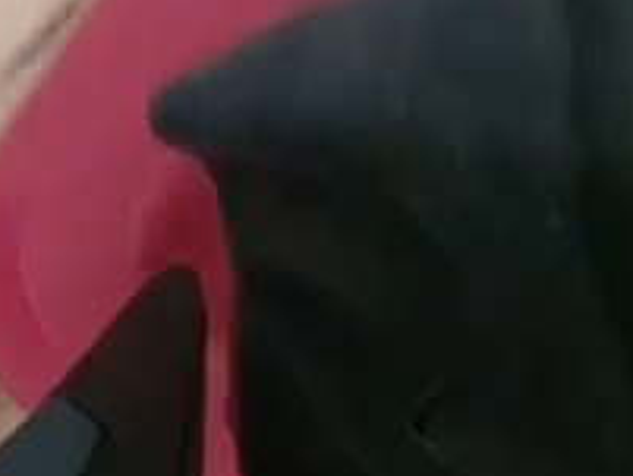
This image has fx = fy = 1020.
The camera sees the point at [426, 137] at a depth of 0.12 metres.
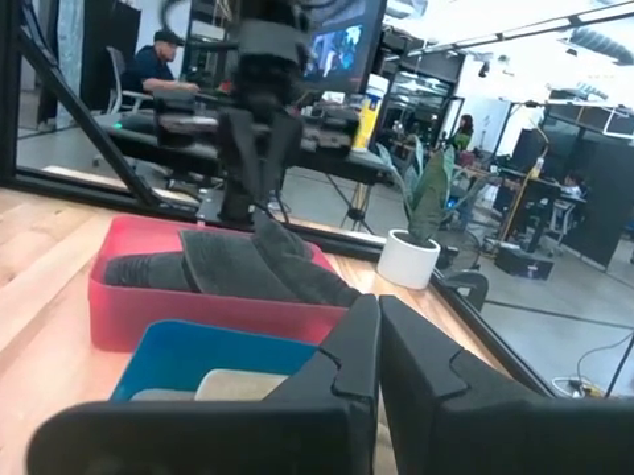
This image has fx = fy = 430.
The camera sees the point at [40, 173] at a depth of 0.73 metres.
